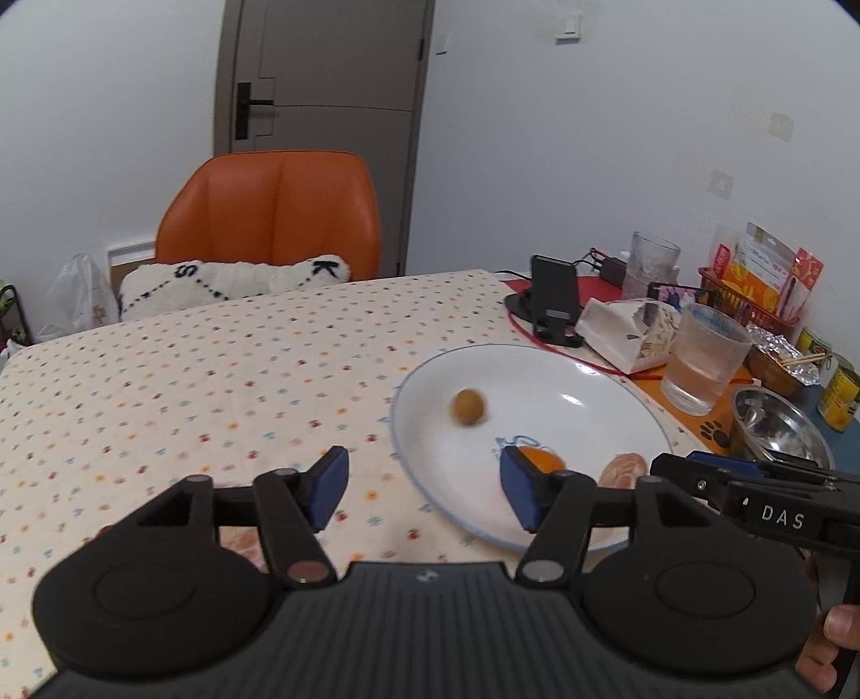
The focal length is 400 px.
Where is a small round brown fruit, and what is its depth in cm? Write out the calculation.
Location: (467, 406)
Endpoints: (456, 419), (480, 394)
Apparent size = √((480 - 456)² + (419 - 394)²) = 35 px
Real size ≈ 2.6 cm
Depth = focal length · real size / apparent size = 400 · 2.6 / 35 = 29.7 cm
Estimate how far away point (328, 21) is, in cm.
112.4
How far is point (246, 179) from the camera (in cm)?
68.8
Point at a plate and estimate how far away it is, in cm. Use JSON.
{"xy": [544, 399], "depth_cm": 32.7}
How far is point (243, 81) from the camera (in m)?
1.123
